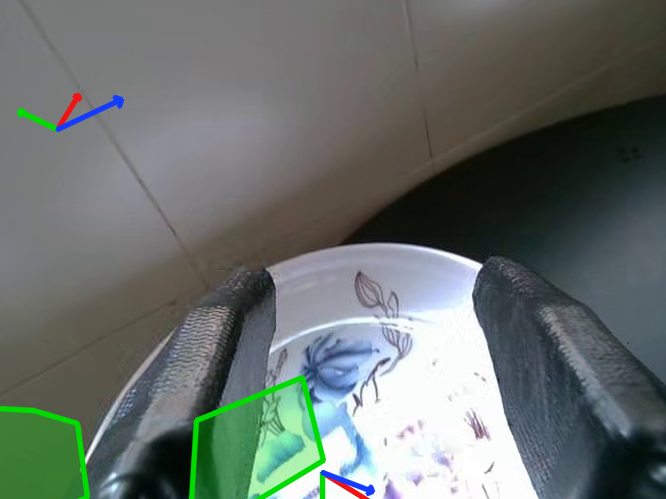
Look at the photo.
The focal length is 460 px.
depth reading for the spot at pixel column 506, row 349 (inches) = 3
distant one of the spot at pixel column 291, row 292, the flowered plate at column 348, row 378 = spot at pixel column 291, row 292
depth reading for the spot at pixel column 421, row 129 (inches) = 14
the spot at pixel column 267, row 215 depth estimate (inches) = 13
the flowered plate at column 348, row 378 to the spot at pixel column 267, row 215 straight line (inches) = 5
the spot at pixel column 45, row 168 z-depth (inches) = 10
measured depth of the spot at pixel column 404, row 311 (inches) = 9
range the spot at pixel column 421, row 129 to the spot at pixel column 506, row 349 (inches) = 11
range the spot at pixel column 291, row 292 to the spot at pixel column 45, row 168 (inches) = 6
